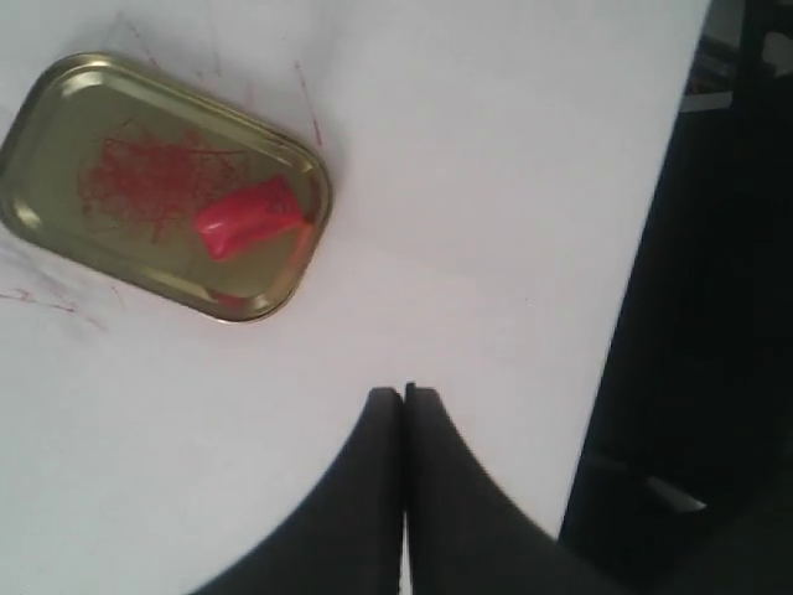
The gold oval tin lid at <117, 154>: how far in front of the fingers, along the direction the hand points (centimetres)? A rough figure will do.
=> Roughly 17 cm.
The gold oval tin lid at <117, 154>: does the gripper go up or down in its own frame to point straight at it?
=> Up.
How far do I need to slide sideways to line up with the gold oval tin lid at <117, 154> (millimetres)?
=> 122 mm left.
